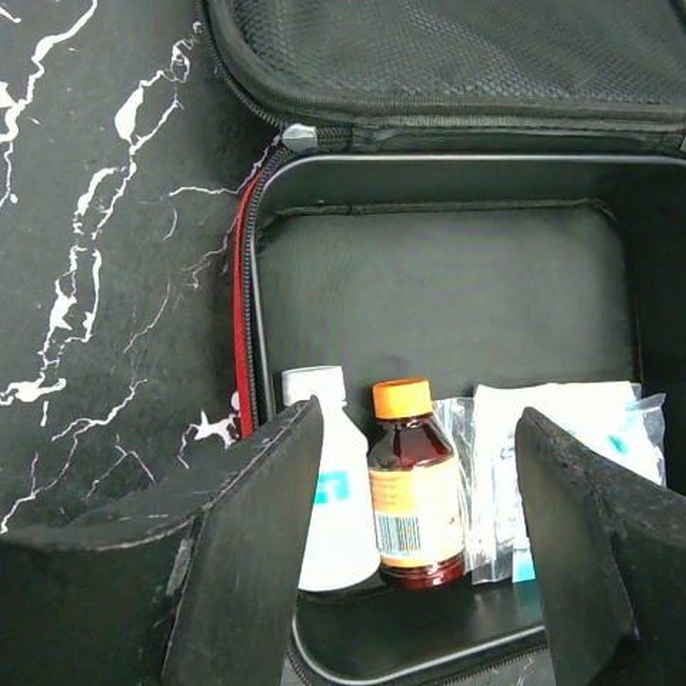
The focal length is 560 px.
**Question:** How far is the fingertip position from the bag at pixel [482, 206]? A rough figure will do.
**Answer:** approx 204 mm

